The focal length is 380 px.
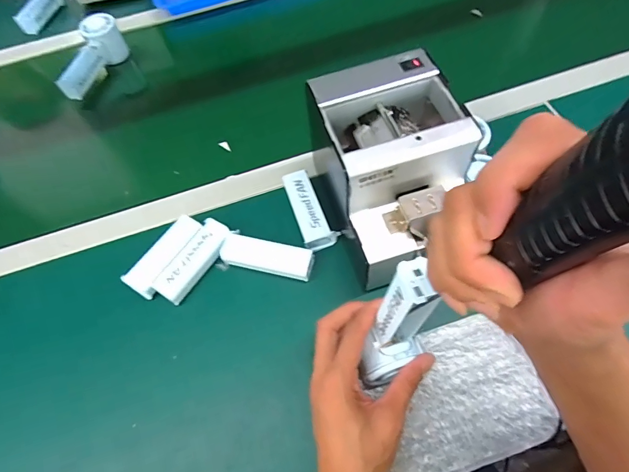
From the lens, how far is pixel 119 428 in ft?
1.244

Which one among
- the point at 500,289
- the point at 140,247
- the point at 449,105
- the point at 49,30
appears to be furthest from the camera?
the point at 49,30

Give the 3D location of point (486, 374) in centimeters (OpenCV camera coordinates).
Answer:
(16.6, 13.3, 36.4)

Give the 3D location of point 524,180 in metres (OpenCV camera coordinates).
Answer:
(0.076, -0.020, 0.136)

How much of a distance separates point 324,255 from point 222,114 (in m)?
0.476

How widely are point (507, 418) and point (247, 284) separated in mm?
284

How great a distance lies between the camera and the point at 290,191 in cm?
46.3

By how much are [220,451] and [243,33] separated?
2.459 feet

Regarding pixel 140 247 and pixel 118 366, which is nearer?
pixel 118 366

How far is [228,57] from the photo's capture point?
78.8 centimetres

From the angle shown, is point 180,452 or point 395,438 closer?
point 395,438

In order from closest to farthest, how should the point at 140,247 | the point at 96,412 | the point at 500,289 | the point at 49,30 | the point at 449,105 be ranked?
the point at 500,289 → the point at 449,105 → the point at 96,412 → the point at 140,247 → the point at 49,30

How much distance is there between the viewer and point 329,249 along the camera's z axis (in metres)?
0.439

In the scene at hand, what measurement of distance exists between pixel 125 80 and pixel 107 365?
497 millimetres

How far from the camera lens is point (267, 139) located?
2.648ft

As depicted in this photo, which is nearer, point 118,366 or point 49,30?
point 118,366

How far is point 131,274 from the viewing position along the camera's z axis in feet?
1.370

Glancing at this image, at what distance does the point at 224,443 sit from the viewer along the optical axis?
358 millimetres

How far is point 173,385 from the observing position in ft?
1.274

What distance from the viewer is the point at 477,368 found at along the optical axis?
0.367 m

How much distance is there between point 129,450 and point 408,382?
0.907 ft

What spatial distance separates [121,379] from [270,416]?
175 millimetres

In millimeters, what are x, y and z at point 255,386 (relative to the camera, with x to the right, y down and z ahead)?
(-59, 152, 381)
